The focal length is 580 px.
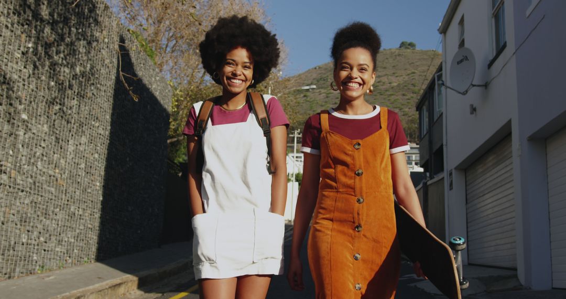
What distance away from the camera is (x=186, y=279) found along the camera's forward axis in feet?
31.5

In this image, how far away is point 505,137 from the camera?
11.5 metres

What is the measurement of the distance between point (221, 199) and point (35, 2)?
5600 millimetres

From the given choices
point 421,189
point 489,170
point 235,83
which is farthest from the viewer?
point 421,189

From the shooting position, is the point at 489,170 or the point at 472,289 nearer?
the point at 472,289

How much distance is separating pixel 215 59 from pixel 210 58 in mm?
32

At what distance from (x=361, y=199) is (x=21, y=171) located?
543cm

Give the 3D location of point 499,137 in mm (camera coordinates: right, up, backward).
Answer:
(4392, 240, -11695)

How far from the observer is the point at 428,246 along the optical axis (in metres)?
2.62

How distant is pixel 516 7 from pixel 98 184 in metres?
7.82

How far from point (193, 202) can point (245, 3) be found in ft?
64.2

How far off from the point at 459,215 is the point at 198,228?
14.0 metres

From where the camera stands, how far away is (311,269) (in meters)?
2.88

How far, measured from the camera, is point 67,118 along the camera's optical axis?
8.36 m

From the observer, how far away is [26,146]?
706cm

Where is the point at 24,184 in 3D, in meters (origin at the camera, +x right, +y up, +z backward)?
(-3.17, -0.43, -7.07)

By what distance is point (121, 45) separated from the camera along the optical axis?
1106cm

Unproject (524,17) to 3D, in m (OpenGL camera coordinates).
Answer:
(4.03, 2.21, -9.59)

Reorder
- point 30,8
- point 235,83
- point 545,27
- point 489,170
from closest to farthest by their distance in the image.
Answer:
point 235,83 → point 30,8 → point 545,27 → point 489,170

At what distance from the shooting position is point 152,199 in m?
13.4

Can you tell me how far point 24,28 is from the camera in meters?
6.89

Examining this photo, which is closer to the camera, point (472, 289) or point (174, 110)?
point (472, 289)

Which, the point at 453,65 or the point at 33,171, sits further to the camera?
the point at 453,65
